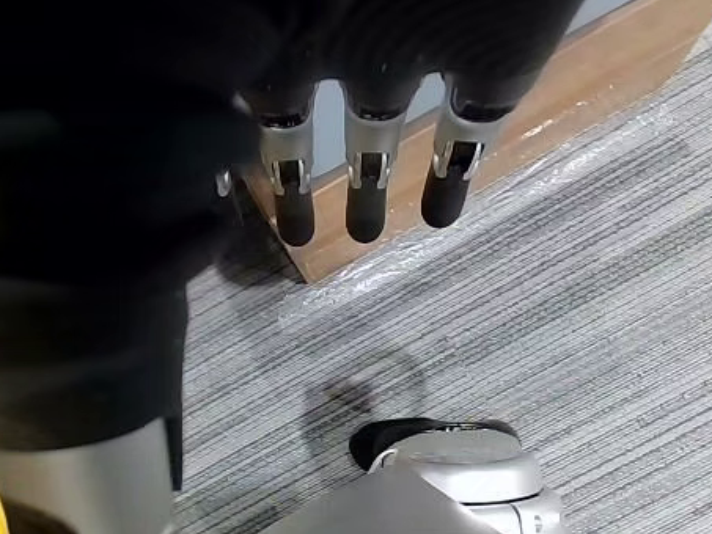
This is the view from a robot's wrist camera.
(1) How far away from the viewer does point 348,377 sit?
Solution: ~571 mm
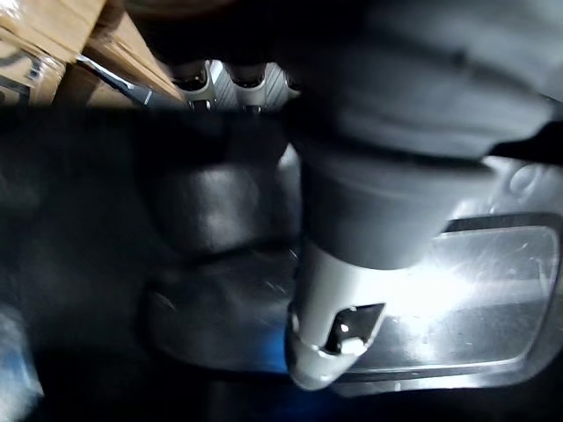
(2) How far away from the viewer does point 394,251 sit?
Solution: ~70 mm
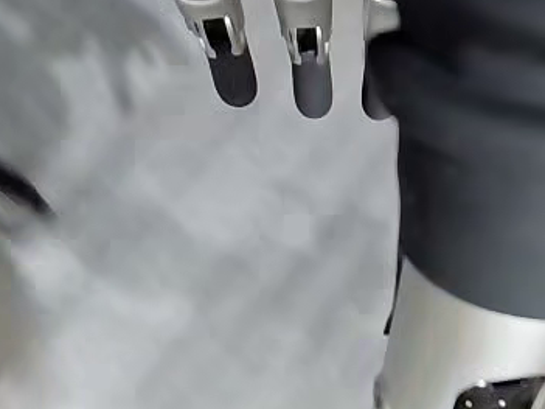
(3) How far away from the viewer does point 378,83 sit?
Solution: ~68 mm
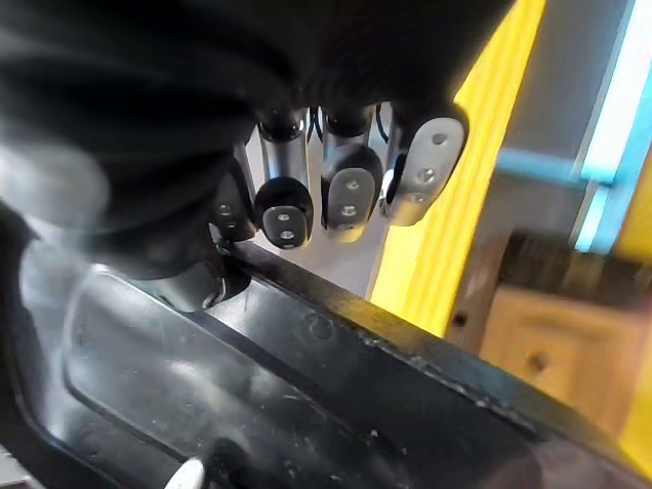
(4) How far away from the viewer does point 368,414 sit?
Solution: ~123 mm
